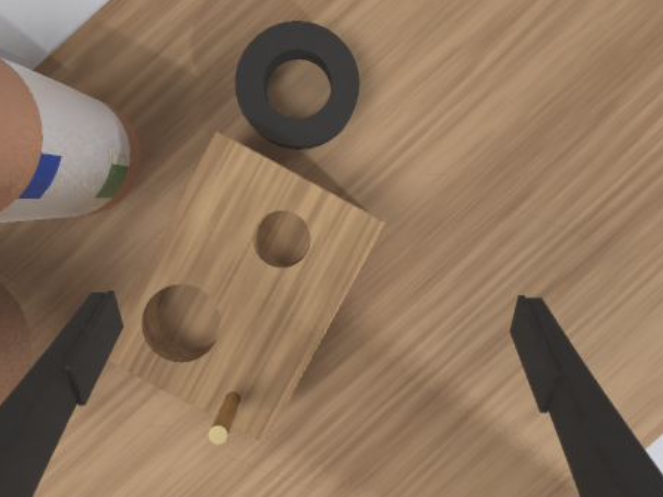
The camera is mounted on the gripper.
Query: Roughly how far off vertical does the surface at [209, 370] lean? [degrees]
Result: 90
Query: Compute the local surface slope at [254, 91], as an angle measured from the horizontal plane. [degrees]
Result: 1
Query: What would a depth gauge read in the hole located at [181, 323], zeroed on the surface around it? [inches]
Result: 0.8
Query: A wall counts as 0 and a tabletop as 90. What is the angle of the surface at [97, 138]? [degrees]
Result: 0
